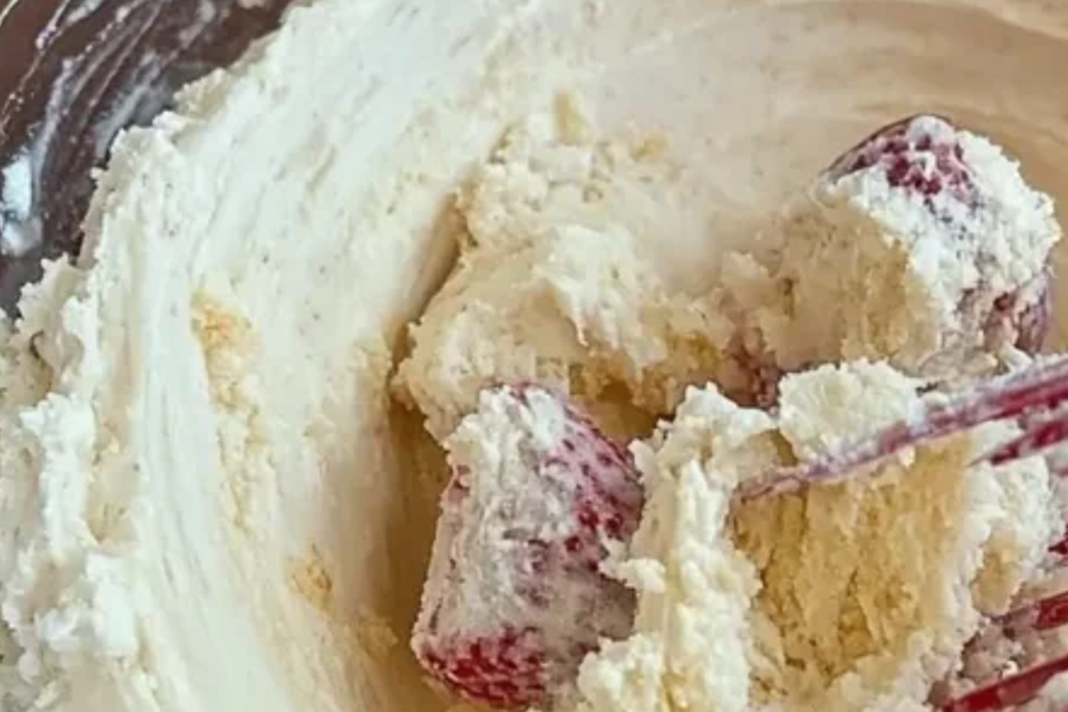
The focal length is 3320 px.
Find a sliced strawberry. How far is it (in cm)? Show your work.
Position in the image: (524, 550)
Opposite edges: (497, 705), (553, 391)
Apparent size = sqrt((553 - 497)^2 + (705 - 391)^2) = 319 px
Physical size: about 3.0 cm
Distance from the camera = focal length * physical size / apparent size = 3320 * 3.0 / 319 = 31.2 cm
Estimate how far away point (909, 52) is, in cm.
36.0
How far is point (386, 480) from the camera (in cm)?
33.7
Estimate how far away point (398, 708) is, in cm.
32.4
